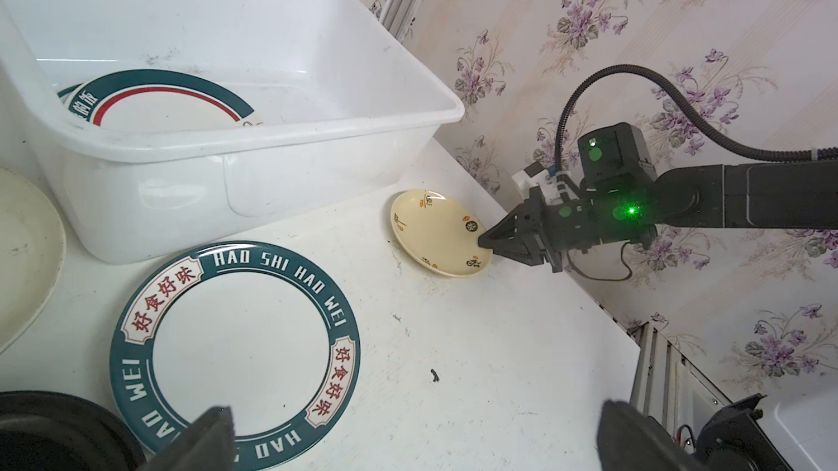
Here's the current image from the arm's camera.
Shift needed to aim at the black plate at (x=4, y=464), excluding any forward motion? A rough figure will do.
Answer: 9 inches to the left / 5 inches down.
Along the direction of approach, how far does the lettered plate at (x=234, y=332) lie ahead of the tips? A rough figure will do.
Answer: 7 inches.
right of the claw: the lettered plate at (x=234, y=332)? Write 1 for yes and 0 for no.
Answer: 0
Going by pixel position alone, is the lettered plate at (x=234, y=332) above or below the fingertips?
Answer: Above.
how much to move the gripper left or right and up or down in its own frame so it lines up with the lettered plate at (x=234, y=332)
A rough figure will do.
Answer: 6 inches to the left / 5 inches down.
